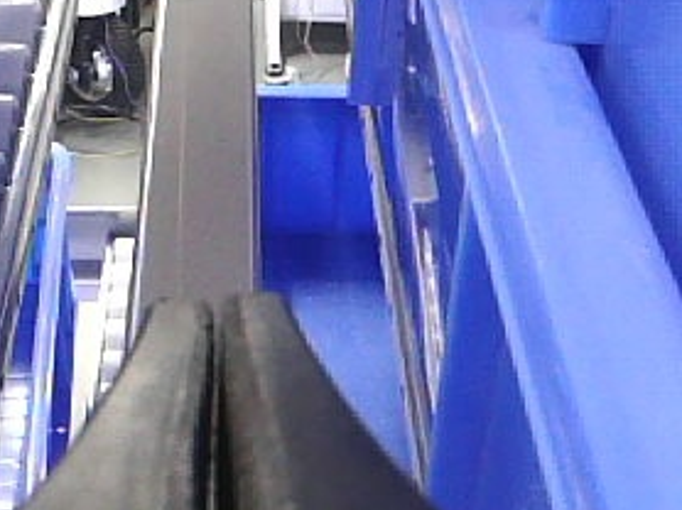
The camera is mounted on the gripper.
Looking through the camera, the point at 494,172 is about 17.3 centimetres away.
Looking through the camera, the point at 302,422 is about 9.4 centimetres away.
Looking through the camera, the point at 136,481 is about 8.4 centimetres away.
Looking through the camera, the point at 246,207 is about 38.8 centimetres away.
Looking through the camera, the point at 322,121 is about 106.9 centimetres away.
